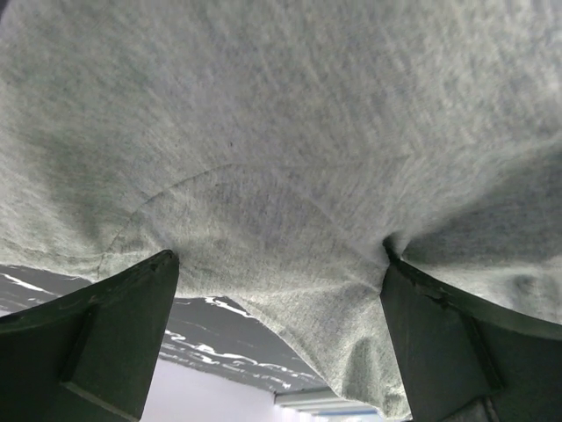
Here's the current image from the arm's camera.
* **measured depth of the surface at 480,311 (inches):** 3.2
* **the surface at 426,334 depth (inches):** 3.9
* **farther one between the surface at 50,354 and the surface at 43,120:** surface at 43,120
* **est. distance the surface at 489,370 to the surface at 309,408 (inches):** 19.3
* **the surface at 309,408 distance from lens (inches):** 19.3
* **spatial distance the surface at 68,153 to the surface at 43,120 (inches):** 0.5
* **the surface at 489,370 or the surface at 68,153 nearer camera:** surface at 489,370
